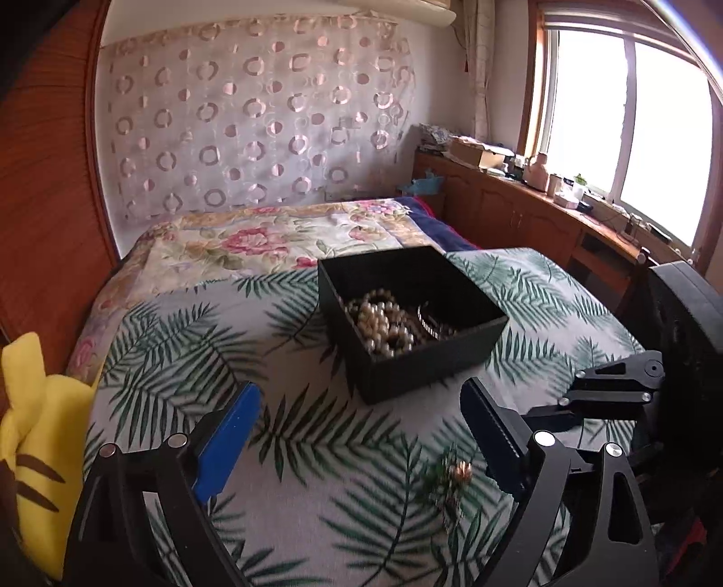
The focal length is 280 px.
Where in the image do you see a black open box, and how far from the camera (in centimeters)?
[434,361], 19.7 centimeters

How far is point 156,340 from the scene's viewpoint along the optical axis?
0.756 ft

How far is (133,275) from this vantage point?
0.71 metres

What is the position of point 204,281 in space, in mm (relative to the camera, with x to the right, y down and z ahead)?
(-492, -83, 775)

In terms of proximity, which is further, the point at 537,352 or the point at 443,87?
the point at 443,87

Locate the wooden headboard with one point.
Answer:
[40, 202]

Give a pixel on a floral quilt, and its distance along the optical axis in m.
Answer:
(271, 235), 1.075 m

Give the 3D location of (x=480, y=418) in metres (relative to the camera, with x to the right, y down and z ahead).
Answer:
(0.045, 0.042, 0.092)

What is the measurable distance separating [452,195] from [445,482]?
1.96 m

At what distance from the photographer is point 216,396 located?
0.640ft

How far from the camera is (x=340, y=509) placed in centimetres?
14.1

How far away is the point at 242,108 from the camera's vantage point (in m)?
1.38

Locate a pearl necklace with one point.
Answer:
(383, 323)

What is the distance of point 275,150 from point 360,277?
186.3cm

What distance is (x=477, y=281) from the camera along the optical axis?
0.35 m

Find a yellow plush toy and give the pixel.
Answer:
(36,433)

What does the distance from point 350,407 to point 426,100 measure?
95.05 inches

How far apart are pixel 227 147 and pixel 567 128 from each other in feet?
7.70

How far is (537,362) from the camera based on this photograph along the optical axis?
0.24 m

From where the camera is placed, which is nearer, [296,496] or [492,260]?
[296,496]

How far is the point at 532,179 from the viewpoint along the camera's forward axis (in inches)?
53.16

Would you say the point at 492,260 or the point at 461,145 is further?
the point at 461,145
